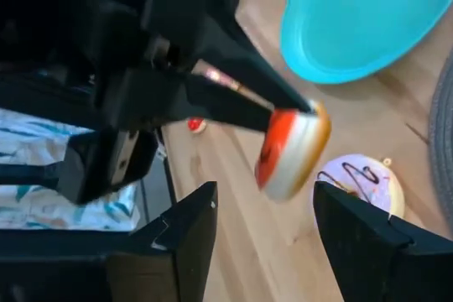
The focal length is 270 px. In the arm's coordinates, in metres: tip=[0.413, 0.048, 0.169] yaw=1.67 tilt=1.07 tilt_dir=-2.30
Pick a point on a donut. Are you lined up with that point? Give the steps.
Donut: at (292, 155)
Where the gripper would land if lowered vertically: (280, 198)
Gap right in the picture ≈ 0.013 m
Gap up in the picture ≈ 0.015 m
Picture right, in the arm's axes = (cos(yaw), sin(yaw)) = (cos(1.67), sin(1.67)) = (-0.099, 0.995)
Picture up, in the arm's axes = (-sin(yaw), cos(yaw)) = (-0.995, -0.099)
Move = gap right · picture right + gap up · picture up = 0.013 · (-0.099, 0.995) + 0.015 · (-0.995, -0.099) = (-0.016, 0.011) m
Target = tip + move = (0.413, 0.048) + (-0.016, 0.011) = (0.397, 0.059) m
Distance to move = √((-0.016)² + 0.011²) = 0.019 m
Lined up (within 0.02 m)? 0.019 < 0.02, so yes
